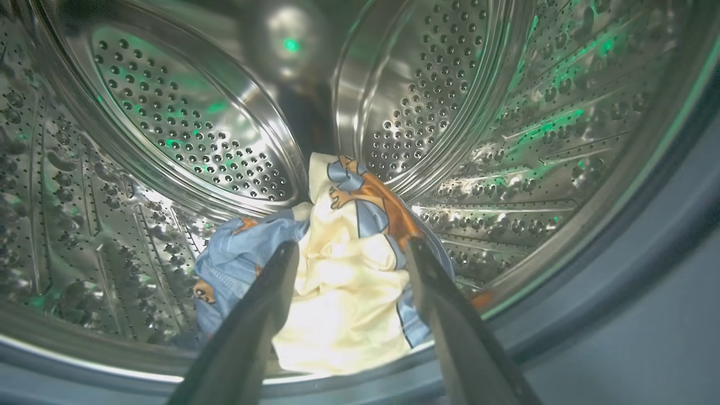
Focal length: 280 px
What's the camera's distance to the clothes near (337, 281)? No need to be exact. 17 centimeters.
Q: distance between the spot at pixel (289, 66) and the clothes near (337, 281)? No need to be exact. 26 centimeters.
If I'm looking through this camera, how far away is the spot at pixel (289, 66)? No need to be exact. 31 centimeters.
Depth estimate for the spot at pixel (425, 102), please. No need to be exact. 35 centimeters.
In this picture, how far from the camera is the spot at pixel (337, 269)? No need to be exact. 17 centimeters.
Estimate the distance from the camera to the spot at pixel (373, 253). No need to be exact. 17 centimeters.
